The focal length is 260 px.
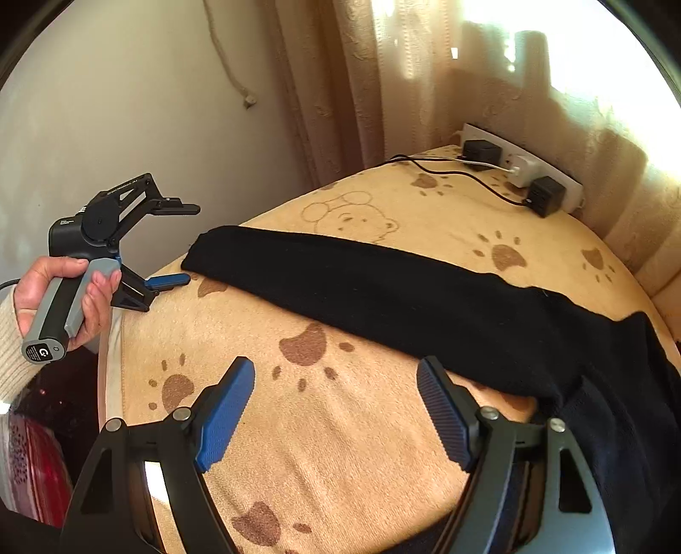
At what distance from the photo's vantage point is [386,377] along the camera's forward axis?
0.589ft

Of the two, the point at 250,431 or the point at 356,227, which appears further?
the point at 356,227

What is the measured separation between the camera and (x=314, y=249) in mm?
264

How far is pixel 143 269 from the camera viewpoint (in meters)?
0.74

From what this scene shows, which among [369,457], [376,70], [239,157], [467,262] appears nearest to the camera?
[369,457]

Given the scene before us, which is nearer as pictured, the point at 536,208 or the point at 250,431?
the point at 250,431

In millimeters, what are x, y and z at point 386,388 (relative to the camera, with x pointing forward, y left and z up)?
(175, -35, -71)

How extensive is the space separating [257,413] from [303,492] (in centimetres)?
7.0

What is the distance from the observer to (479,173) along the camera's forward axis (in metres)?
0.33

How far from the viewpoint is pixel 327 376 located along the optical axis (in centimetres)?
18.8

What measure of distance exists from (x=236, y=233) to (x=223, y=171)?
0.54m

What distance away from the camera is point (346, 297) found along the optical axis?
224mm

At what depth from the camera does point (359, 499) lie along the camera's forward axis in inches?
5.05

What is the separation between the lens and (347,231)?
0.28m

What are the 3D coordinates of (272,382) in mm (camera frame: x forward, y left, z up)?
(191, 51, -73)

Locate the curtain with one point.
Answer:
[362, 85]

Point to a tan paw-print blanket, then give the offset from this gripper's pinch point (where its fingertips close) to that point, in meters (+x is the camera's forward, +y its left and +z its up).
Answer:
[341,448], offset (0.024, -0.001, -0.071)

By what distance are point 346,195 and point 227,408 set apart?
302 mm

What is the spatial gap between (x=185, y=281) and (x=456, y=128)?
0.53m
